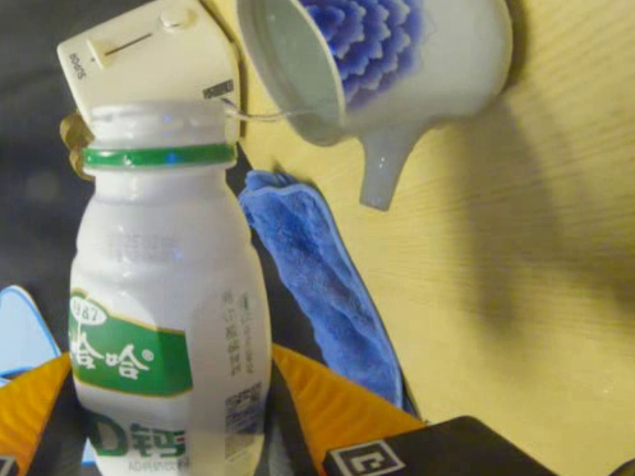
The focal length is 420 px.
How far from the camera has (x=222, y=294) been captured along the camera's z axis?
93mm

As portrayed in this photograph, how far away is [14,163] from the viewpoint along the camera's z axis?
486 millimetres

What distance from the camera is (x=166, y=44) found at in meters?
0.357

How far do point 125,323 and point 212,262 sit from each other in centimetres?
2.5

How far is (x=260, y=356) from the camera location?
107 millimetres

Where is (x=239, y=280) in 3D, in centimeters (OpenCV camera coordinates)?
(-1.8, 1.2, 9.8)

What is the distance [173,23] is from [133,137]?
0.379m

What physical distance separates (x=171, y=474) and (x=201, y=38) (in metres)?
0.417

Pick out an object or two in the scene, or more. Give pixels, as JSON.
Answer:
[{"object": "water bottle", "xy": [170, 319]}, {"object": "teapot", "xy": [374, 41]}]

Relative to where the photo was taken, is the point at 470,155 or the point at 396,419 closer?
the point at 396,419

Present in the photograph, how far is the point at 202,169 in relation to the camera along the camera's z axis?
0.296 feet

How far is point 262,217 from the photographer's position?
0.419 meters

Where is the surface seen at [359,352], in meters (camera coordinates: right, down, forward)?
(0.048, 0.125, 0.389)

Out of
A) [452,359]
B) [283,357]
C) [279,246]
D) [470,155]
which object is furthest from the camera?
[279,246]

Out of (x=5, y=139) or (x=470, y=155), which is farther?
(x=5, y=139)

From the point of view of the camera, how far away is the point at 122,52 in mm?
348

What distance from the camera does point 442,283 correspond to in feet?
0.820

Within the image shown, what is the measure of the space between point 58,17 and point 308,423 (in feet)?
2.552
